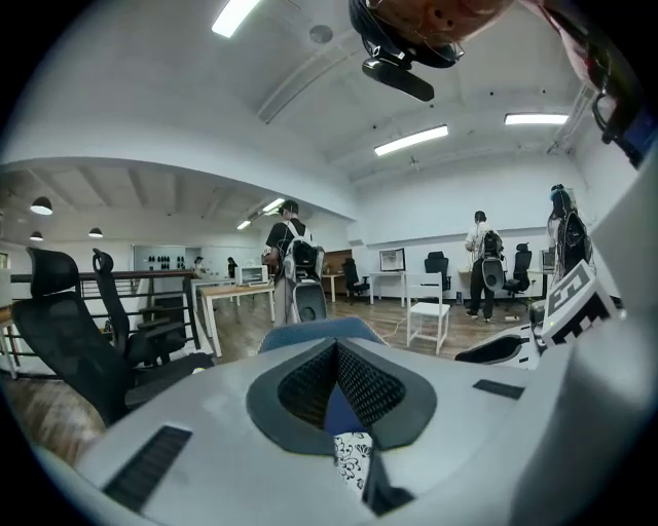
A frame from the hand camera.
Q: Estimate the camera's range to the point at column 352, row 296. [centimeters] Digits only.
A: 414.4
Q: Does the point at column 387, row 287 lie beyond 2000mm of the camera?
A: yes
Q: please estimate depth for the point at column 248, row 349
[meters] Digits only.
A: 1.553
